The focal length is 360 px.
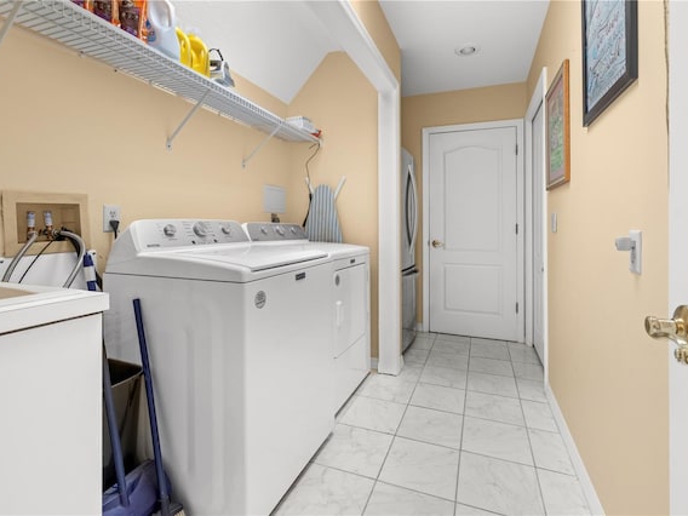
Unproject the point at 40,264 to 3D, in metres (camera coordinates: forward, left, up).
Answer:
(1.34, 1.08, -0.02)

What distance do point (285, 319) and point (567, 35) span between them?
76.2 inches

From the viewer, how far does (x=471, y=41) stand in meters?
2.72

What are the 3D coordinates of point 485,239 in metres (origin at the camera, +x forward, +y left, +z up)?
(3.56, -1.40, 0.18)

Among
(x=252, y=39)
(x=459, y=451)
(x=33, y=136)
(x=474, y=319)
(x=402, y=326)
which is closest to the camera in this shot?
(x=33, y=136)

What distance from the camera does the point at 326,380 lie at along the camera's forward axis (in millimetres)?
1813

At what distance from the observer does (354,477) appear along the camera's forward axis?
1.61m

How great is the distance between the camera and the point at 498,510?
1.40 meters

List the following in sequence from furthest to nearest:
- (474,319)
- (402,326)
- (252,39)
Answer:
(474,319) > (402,326) > (252,39)

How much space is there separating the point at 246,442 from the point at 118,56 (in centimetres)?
151

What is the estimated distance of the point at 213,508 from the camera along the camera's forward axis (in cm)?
130

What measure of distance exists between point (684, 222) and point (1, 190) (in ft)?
5.85

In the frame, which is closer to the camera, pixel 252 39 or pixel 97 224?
pixel 97 224

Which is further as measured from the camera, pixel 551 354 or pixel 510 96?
pixel 510 96

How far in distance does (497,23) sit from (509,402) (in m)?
2.54

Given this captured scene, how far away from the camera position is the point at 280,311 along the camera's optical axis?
1.41m

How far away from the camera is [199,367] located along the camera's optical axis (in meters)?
1.29

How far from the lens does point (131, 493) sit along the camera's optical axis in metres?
1.25

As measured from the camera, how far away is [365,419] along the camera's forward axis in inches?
82.4

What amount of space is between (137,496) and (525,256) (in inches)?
132

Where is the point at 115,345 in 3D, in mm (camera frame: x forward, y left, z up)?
(1473, 897, -347)

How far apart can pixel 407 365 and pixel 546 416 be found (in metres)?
1.07

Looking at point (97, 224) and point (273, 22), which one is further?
point (273, 22)
